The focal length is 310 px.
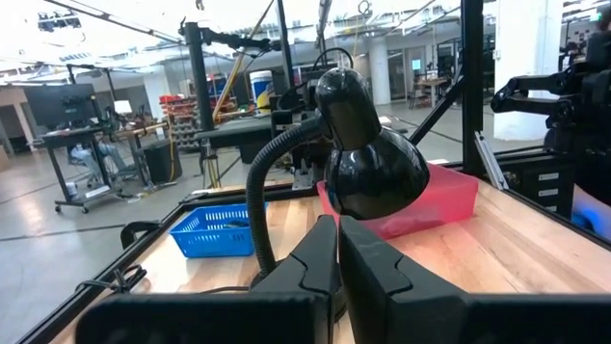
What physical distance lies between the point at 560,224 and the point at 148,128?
4.687 metres

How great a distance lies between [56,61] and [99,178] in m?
1.859

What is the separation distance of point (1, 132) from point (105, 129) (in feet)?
5.655

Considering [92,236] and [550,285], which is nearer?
[550,285]

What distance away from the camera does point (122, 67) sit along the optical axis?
4618mm

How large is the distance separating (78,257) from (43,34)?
352.3cm

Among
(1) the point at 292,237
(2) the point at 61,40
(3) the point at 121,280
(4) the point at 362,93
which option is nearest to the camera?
(4) the point at 362,93

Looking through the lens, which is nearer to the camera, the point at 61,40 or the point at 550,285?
the point at 550,285

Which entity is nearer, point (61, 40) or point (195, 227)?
point (195, 227)

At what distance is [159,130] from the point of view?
4622mm

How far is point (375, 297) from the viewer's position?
0.212 ft

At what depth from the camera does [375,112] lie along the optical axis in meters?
0.353

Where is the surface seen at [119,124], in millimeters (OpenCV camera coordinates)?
(-2542, -647, 4272)

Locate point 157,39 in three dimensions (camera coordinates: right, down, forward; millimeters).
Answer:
(-2197, -1962, 4634)

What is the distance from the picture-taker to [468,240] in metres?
0.537

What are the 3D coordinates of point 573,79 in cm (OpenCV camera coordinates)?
(62.4, -21.5, 71.4)

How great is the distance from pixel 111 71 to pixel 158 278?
5.046 m

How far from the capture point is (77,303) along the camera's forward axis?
49.7cm

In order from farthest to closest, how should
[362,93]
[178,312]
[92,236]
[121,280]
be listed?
[92,236]
[121,280]
[362,93]
[178,312]

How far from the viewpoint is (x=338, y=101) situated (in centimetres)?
34.1

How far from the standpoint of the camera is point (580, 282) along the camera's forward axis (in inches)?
15.83

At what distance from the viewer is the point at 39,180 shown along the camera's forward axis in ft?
14.451

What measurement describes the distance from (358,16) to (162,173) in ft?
11.709
